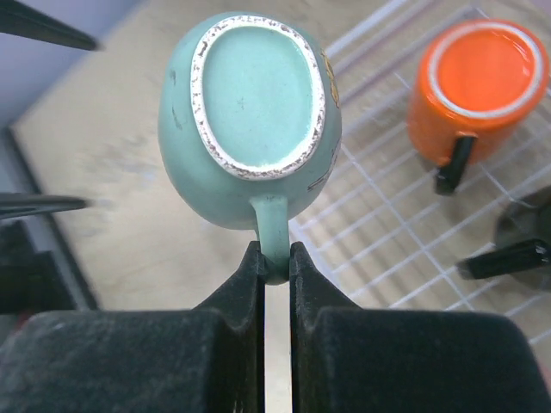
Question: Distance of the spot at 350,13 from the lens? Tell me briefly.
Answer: Maybe 40.1 cm.

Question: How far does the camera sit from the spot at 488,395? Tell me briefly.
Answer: Looks like 3.0 cm.

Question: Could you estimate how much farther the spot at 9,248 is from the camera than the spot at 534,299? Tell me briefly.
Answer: Roughly 16.8 cm farther from the camera.

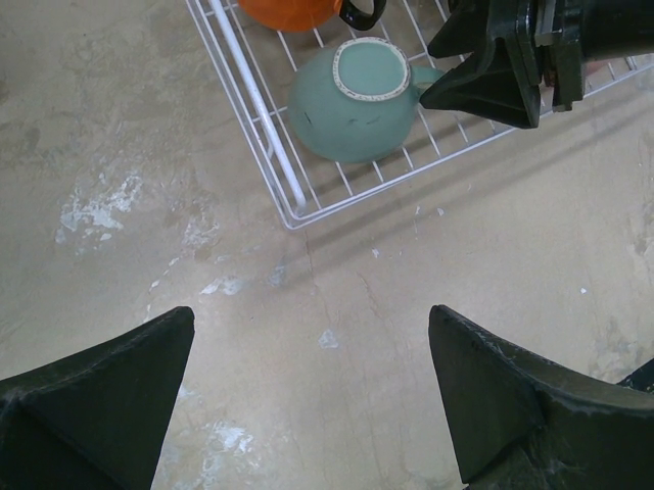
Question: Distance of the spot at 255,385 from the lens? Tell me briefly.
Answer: Maybe 32.6 cm.

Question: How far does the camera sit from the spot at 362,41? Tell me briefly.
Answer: Looks like 24.8 cm.

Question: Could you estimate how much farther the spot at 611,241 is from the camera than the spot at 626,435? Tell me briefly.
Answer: Roughly 33.9 cm farther from the camera.

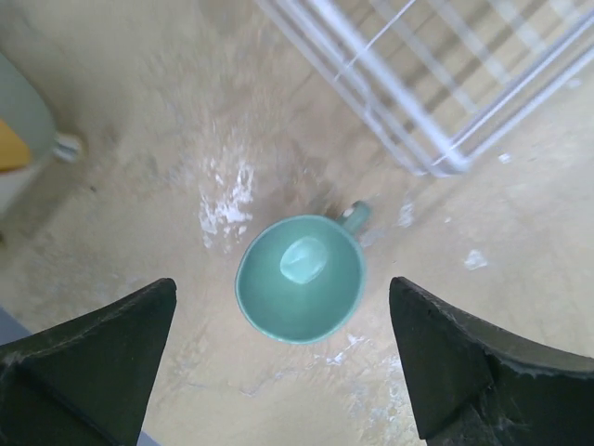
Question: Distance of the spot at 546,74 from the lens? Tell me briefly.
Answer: Maybe 26.9 cm.

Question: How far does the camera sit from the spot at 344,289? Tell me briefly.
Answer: Looks like 26.7 cm.

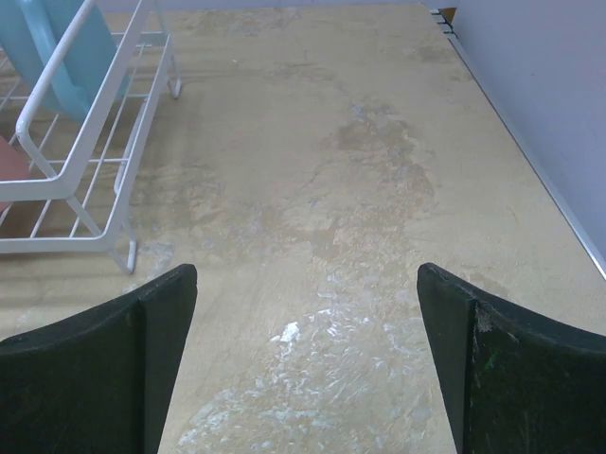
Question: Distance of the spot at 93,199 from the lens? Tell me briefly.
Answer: Maybe 32.2 cm.

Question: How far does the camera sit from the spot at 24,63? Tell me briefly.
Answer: Looks like 27.1 cm.

